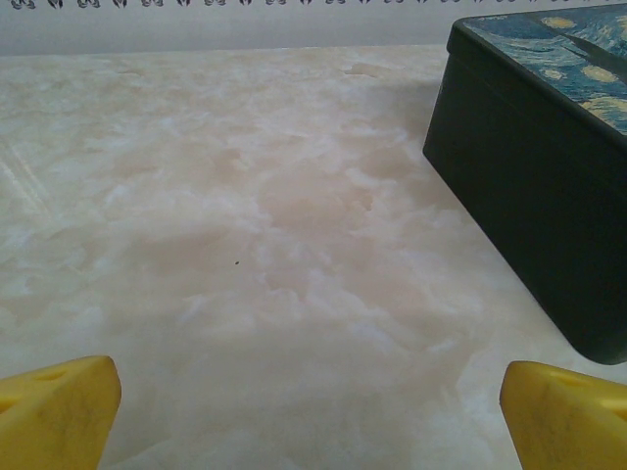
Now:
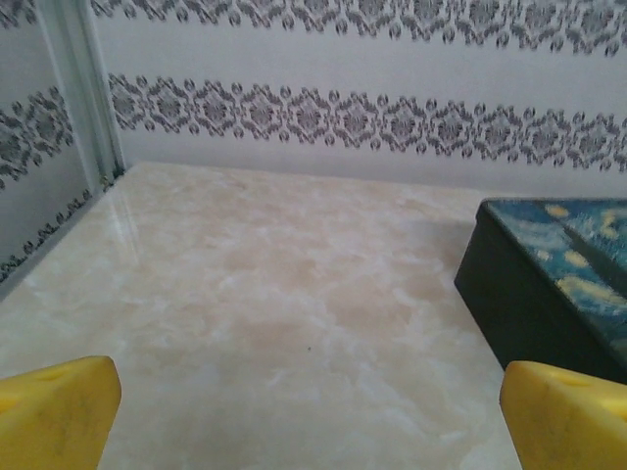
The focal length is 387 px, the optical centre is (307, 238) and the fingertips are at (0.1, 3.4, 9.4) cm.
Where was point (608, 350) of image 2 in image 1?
out of view
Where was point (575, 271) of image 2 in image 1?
[603, 90]
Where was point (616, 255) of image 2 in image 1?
out of view
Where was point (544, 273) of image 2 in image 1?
[559, 96]
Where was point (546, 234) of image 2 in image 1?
[550, 50]
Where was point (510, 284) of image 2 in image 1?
[504, 128]
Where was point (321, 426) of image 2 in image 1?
[261, 365]
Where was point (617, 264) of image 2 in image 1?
out of view
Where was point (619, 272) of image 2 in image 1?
out of view
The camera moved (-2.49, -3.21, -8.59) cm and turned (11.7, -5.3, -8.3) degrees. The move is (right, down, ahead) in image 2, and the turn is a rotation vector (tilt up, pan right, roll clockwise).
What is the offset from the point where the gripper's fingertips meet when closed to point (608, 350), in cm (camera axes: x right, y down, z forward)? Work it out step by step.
Match in image 1: out of view, so can't triangulate
Estimated depth ≈ 19.6 cm
Right of the camera ≈ 15.5 cm
Down from the camera ≈ 5.8 cm
Offset = (right, down, depth) - fingertips = (15.5, 5.8, 19.6) - (0.1, 3.4, 9.4) = (15.4, 2.4, 10.2) cm
Between the fingers? no
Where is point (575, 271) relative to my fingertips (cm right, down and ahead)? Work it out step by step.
Match in image 1: (603, 90)
Lens distortion: small
Without the rotation = (603, 90) rotated by (-11.7, 5.3, 8.3) degrees = (662, 214)
Shift in x = 662 - 575 = 87 px
Pixels from centre = 662 - 307 = 355 px
Depth = (focal length · move right - pixels from centre · move ahead) / shift = (387 · (-2.49) - 355 · (-8.59)) / 87 = (-963.63 - (-3049.45)) / 87 = 2085.82 / 87 = 24.0 cm
Right of the camera ≈ 16.9 cm
Down from the camera ≈ 2.1 cm
Offset = (right, down, depth) - fingertips = (16.9, 2.1, 24.0) - (0.1, 3.4, 9.4) = (16.8, -1.3, 14.6) cm
Between the fingers? no
